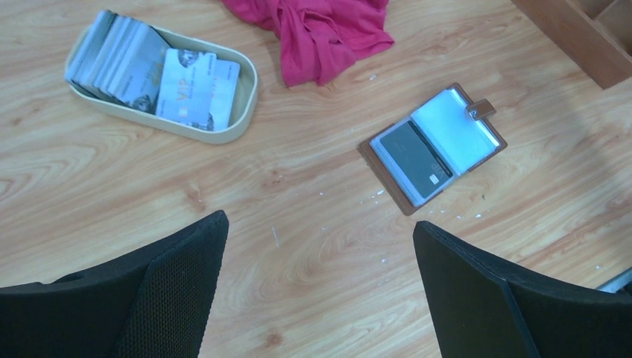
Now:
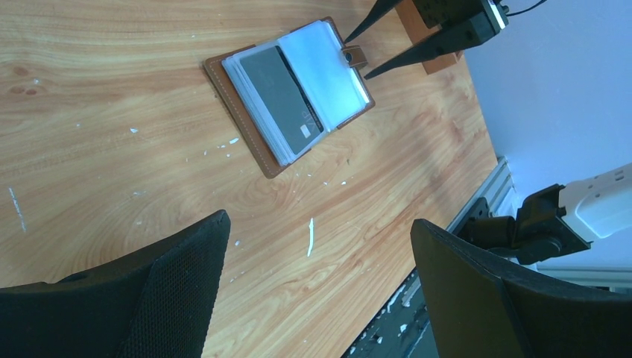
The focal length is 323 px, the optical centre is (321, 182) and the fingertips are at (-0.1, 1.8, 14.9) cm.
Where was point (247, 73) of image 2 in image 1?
[384, 147]
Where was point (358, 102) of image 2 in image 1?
[486, 147]
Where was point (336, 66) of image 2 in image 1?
[463, 121]
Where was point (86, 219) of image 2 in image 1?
[301, 242]
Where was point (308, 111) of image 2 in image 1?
[437, 163]
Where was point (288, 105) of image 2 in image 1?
[418, 162]
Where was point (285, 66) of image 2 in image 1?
[415, 134]
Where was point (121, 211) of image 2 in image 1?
[316, 238]
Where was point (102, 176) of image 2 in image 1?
[308, 219]
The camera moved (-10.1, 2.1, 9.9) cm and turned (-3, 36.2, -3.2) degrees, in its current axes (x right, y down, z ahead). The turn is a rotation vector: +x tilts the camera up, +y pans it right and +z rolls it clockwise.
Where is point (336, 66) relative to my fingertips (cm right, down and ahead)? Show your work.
In image 1: (463, 121)
Lens distortion: small
Corrected for the turn = (463, 121) rotated by (3, -36.2, 3.2) degrees = (253, 109)
Shift in x = 253 - 336 = -83 px
Pixels from centre = 253 - 321 = -68 px
Depth = (focal length * move right - pixels from centre * move ahead) / shift = (323 * (-10.1) - (-68) * 9.9) / (-83) = (-3262.3 - (-673.2)) / (-83) = -2589.1 / (-83) = 31.2 cm
Right of the camera = (x - centre x) * depth / focal length = (336 - 321) * 31.2 / 323 = 1.4 cm
Down from the camera = (y - centre y) * depth / focal length = (66 - 182) * 31.2 / 323 = -11.2 cm
Offset = (right, down, depth) - fingertips = (1.4, -11.2, 31.2) - (-0.1, 1.8, 14.9) = (1.5, -13.0, 16.3) cm
Between the fingers? no
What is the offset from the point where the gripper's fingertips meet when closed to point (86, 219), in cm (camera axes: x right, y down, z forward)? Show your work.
In image 1: (301, 242)
Lens distortion: small, but the point shifts too little to triangulate reliably
Estimated depth ~ 17.7 cm
Right of the camera ~ -13.1 cm
Down from the camera ~ 2.1 cm
Offset = (right, down, depth) - fingertips = (-13.1, 2.1, 17.7) - (-0.1, 1.8, 14.9) = (-13.0, 0.3, 2.8) cm
Between the fingers? no
